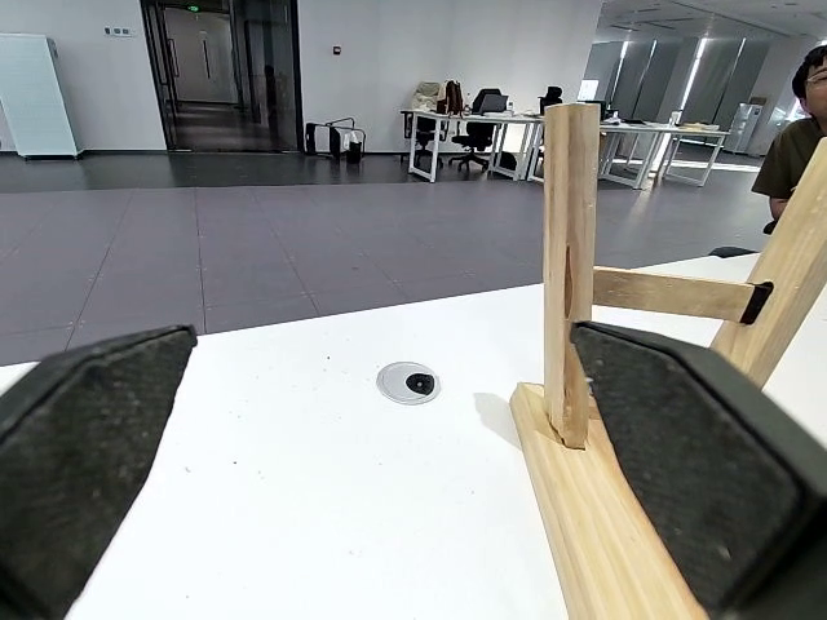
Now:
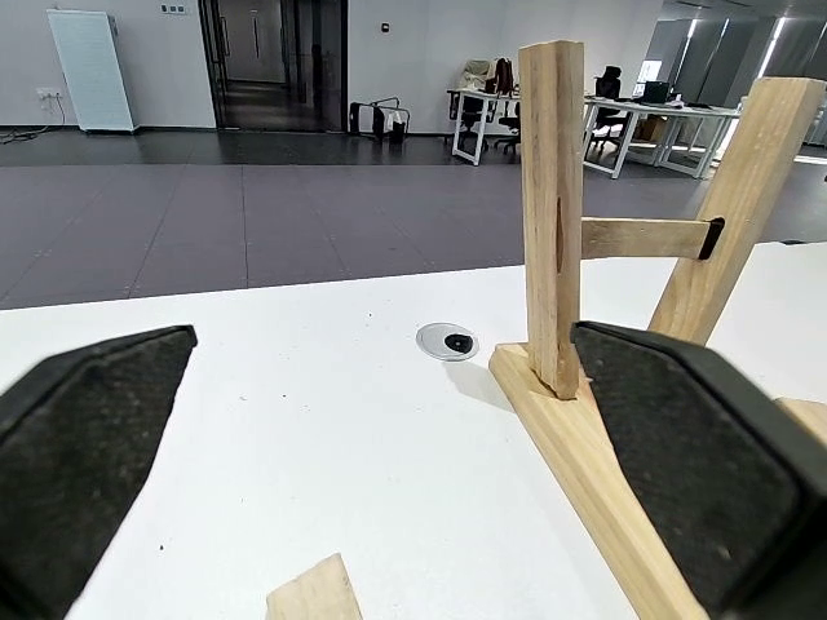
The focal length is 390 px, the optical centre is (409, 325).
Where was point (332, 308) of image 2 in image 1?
[290, 351]
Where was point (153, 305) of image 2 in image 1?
hidden
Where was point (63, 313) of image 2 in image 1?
out of view
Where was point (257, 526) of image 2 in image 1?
out of view
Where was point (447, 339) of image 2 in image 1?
[409, 379]
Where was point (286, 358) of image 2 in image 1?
[241, 413]
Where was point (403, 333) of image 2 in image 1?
[363, 376]
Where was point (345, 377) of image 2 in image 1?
[305, 430]
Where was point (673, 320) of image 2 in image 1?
hidden
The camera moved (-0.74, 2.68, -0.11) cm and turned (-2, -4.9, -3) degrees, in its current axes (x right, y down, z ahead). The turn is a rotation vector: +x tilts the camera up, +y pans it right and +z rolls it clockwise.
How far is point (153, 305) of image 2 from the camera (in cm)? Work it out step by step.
Same point in image 1: hidden, so can't triangulate
Depth ~ 39.4 cm
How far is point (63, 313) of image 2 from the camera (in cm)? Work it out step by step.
Same point in image 1: out of view, so can't triangulate
Depth ~ 37.1 cm
